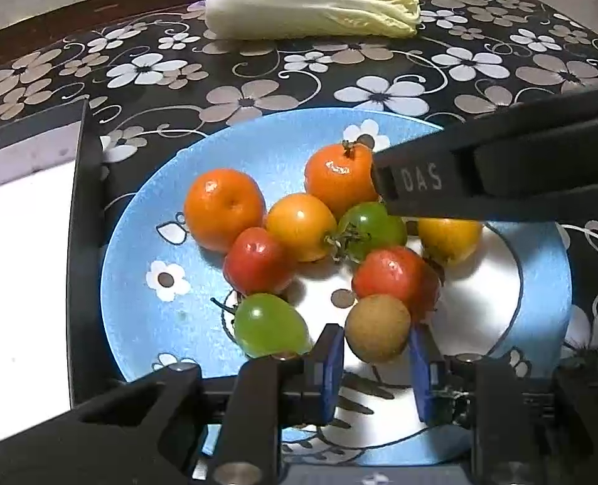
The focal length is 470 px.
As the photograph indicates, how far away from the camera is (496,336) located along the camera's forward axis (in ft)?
0.601

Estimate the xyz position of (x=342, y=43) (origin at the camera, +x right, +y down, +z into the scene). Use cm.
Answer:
(3.6, -18.6, 41.0)

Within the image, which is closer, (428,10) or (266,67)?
(266,67)

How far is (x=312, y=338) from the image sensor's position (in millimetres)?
196

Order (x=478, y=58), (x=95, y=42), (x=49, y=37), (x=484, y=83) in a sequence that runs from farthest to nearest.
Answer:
1. (x=49, y=37)
2. (x=95, y=42)
3. (x=478, y=58)
4. (x=484, y=83)

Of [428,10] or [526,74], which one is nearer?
[526,74]

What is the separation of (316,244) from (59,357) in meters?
0.134

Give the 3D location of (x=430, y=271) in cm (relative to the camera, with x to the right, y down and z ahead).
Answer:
(5.3, 1.2, 18.3)

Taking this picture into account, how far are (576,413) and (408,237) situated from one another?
16.6cm

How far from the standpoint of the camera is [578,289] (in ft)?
0.684

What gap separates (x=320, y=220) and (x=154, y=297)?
0.083 m

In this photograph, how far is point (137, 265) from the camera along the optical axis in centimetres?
20.7

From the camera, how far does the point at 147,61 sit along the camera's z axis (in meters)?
0.406

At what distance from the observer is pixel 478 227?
0.201 meters

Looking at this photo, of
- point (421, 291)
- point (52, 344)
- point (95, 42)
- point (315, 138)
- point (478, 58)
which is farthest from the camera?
point (95, 42)

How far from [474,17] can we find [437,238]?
39.2cm

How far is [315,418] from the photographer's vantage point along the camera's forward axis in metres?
0.099

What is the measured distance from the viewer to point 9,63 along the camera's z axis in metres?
0.459

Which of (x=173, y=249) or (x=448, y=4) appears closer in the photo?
(x=173, y=249)

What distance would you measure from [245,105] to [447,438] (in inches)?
10.76

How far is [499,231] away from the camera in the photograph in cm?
21.6

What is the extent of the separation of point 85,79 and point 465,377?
0.426 m

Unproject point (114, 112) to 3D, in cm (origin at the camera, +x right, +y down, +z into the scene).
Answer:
(-15.0, -10.0, 34.4)
